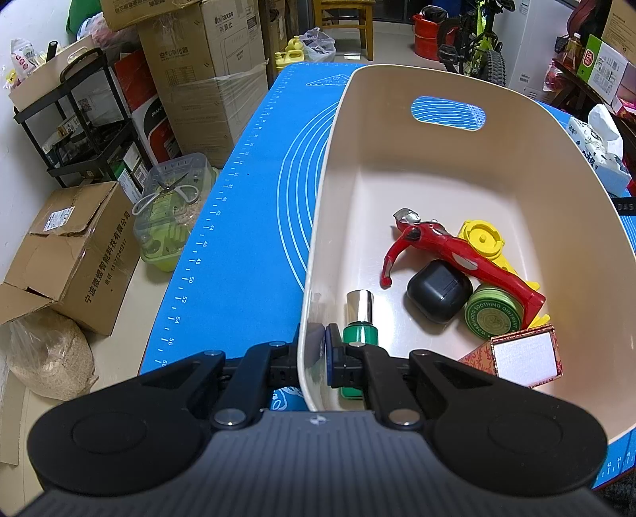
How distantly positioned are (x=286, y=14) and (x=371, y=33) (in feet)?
1.960

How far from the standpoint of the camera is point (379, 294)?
0.765 feet

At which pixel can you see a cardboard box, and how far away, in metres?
(206, 59), 0.664 metres

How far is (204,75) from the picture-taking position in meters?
0.708

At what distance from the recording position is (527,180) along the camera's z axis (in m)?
0.249

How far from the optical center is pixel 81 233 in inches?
23.62

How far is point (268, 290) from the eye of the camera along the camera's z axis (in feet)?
0.790

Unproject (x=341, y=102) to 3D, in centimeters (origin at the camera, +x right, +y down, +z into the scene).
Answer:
(1.6, -10.7, 18.2)

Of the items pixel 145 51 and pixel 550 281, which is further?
pixel 145 51

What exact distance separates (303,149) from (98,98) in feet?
2.775

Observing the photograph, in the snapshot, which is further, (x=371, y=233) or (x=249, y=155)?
(x=249, y=155)

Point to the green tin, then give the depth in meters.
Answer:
(493, 318), 0.183 meters

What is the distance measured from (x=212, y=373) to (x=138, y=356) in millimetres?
756

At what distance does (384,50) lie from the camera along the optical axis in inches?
68.41

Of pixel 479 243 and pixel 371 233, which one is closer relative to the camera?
pixel 479 243

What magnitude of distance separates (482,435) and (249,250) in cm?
24.3

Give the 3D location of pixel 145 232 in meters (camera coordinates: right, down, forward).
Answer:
(-0.460, -0.071, 0.690)

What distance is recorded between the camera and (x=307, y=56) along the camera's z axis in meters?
1.392

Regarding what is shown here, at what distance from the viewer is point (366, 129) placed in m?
0.274

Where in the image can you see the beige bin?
(318,238)
